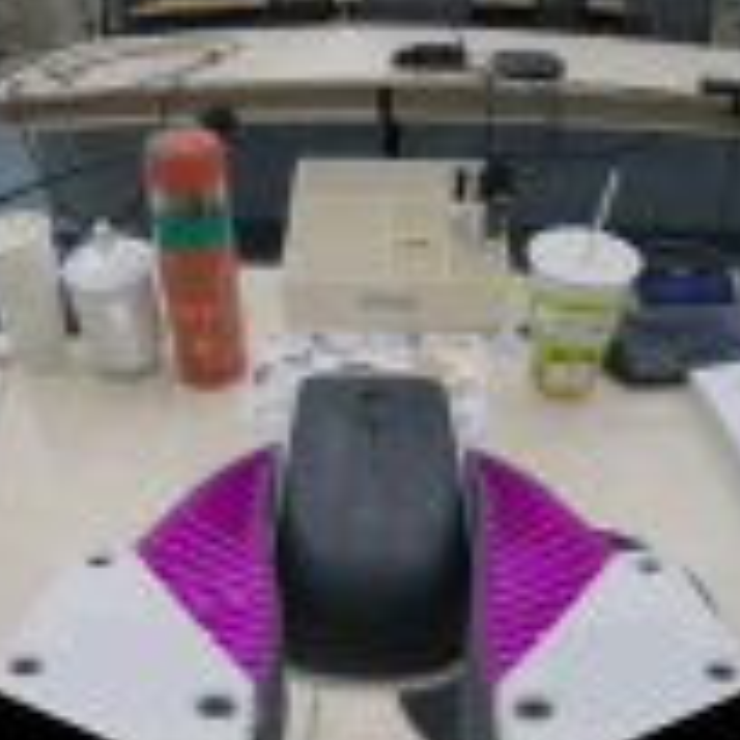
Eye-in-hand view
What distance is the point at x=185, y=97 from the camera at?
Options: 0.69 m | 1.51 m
1.51 m
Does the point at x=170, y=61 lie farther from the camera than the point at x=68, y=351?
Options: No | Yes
Yes
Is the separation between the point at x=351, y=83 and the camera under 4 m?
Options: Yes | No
Yes
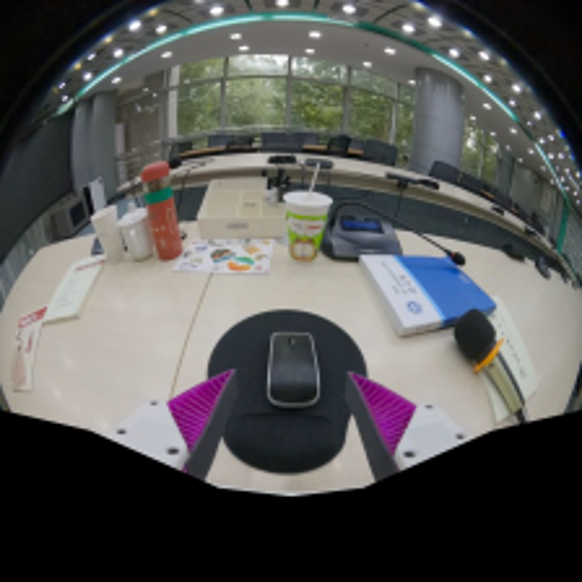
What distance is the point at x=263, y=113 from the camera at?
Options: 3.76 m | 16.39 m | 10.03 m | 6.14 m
3.76 m
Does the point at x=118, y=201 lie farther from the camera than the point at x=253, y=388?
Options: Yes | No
Yes
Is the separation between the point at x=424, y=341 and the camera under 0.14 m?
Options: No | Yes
No
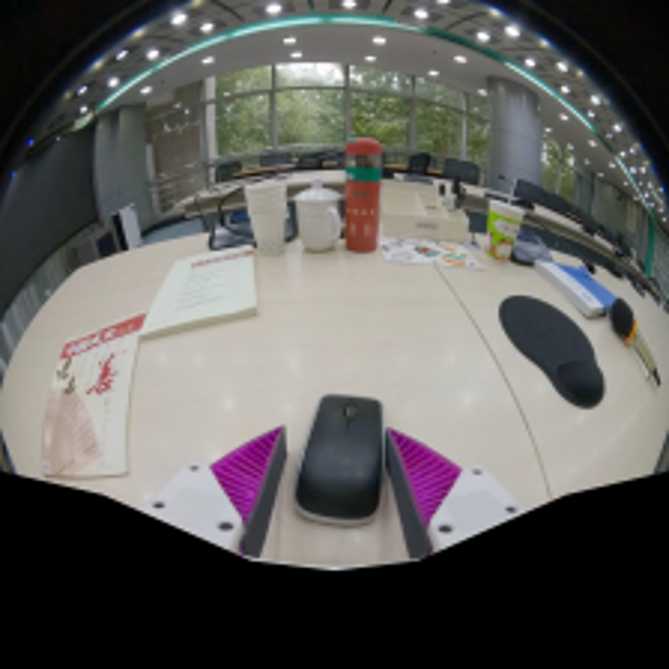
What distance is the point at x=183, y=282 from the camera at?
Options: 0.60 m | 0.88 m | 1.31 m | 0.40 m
0.40 m
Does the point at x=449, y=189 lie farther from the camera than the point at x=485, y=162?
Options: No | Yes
No
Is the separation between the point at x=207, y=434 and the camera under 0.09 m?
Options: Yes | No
No
